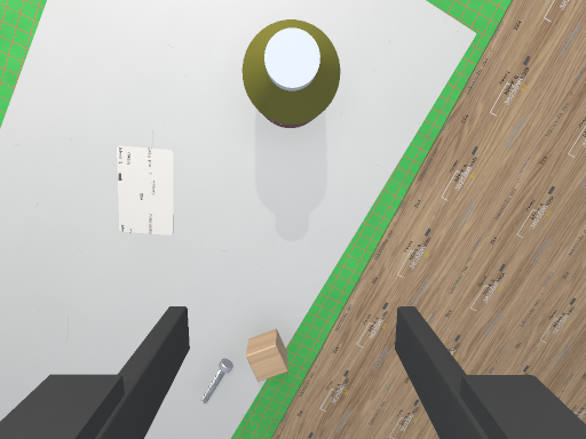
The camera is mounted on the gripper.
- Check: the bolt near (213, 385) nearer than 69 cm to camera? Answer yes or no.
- Yes
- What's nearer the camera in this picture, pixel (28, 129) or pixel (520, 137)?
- Pixel (28, 129)
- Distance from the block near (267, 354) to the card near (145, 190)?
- ~20.4 cm
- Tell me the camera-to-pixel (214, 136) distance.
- ~34.2 cm
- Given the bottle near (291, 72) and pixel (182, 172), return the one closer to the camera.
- The bottle near (291, 72)
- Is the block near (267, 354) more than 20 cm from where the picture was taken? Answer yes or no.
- Yes
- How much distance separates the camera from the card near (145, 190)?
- ~35.2 cm
